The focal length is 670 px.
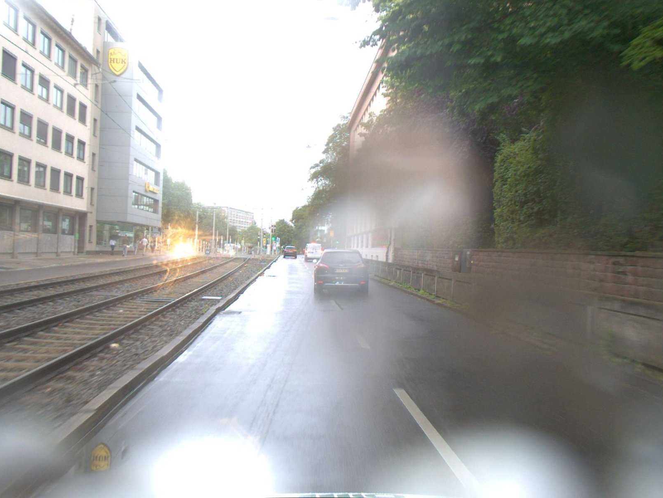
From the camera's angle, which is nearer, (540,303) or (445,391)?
(445,391)

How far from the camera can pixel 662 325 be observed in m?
8.17

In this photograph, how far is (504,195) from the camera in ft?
71.6

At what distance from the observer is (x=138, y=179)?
66.3m

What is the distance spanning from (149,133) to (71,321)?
60.7 meters

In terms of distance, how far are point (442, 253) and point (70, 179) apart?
1507 inches

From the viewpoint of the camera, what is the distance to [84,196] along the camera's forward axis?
58328 mm

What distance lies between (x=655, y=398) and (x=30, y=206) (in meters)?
46.6

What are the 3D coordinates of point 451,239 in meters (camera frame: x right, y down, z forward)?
(5.26, -0.38, 29.42)

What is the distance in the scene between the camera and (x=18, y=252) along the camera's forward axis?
4440cm

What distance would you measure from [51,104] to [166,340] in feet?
148

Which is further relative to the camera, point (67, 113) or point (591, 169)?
point (67, 113)

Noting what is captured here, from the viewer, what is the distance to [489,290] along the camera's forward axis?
15.3 m

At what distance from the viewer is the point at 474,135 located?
27318 millimetres

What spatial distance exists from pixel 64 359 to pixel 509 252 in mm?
14768

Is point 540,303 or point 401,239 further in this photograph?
point 401,239

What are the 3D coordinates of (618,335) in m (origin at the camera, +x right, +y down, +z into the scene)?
(3.93, 1.13, 9.24)

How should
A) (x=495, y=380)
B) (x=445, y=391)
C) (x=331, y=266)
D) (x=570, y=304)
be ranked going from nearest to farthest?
(x=445, y=391), (x=495, y=380), (x=570, y=304), (x=331, y=266)

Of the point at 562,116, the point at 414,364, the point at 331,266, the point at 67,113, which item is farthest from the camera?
the point at 67,113

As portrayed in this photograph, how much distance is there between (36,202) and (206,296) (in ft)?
111

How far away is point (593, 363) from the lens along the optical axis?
30.3 ft

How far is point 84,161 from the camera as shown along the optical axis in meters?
58.0

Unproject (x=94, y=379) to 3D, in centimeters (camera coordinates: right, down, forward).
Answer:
(-253, 132, 709)
